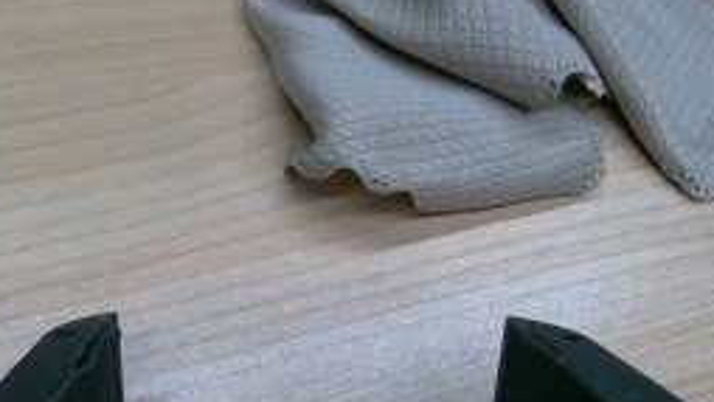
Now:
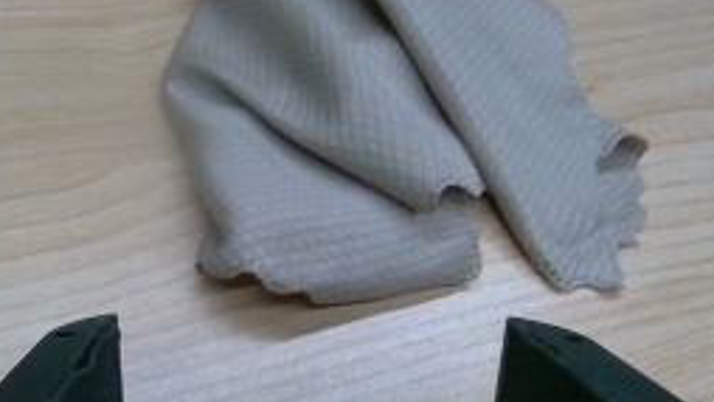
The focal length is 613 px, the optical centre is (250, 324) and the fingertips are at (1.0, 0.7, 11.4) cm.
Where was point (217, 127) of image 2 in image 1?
[305, 29]
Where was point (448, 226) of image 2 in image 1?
[566, 127]
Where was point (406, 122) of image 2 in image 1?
[519, 10]
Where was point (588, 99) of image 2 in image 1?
out of view
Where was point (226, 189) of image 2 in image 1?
[319, 84]
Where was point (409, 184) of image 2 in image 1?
[525, 74]
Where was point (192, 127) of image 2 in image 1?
[277, 32]
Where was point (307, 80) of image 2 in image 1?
out of view
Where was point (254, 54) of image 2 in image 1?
out of view
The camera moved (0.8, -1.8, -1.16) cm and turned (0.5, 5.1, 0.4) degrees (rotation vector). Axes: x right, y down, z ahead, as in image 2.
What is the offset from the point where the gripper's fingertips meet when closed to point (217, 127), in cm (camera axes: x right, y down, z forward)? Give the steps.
In image 1: (305, 29)
Lens distortion: small
Corrected for the turn = (305, 29) rotated by (-0.5, -5.1, -0.4) degrees = (248, 36)
Disparity in y = 36 − 127 = -91 px
Pixels from centre = 36 − 324 = -288 px
Depth = (focal length × move down − pixels from centre × move ahead) / disparity = (613 × (-1.8) − (-288) × (-1.16)) / (-91) = (-1103.4 − 334.08) / (-91) = -1437.48 / (-91) = 15.8 cm
Right of the camera = (x − centre x) × depth / focal length = (217 − 250) × 15.8 / 613 = -0.9 cm
Down from the camera = (y − centre y) × depth / focal length = (127 − 324) × 15.8 / 613 = -5.1 cm
Offset = (right, down, depth) − fingertips = (-0.9, -5.1, 15.8) − (1.0, 0.7, 11.4) = (-1.9, -5.8, 4.4) cm
Between the fingers? no
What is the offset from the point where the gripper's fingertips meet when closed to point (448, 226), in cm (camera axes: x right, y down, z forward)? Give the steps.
In image 1: (566, 127)
Lens distortion: small
Corrected for the turn = (566, 127) rotated by (-0.5, -5.1, -0.4) degrees = (498, 139)
Disparity in y = 139 − 226 = -87 px
Pixels from centre = 139 − 324 = -185 px
Depth = (focal length × move down − pixels from centre × move ahead) / disparity = (613 × (-1.8) − (-185) × (-1.16)) / (-87) = (-1103.4 − 214.6) / (-87) = -1318 / (-87) = 15.1 cm
Right of the camera = (x − centre x) × depth / focal length = (448 − 250) × 15.1 / 613 = 4.9 cm
Down from the camera = (y − centre y) × depth / focal length = (226 − 324) × 15.1 / 613 = -2.4 cm
Offset = (right, down, depth) − fingertips = (4.9, -2.4, 15.1) − (1.0, 0.7, 11.4) = (3.9, -3.1, 3.7) cm
Between the fingers? no
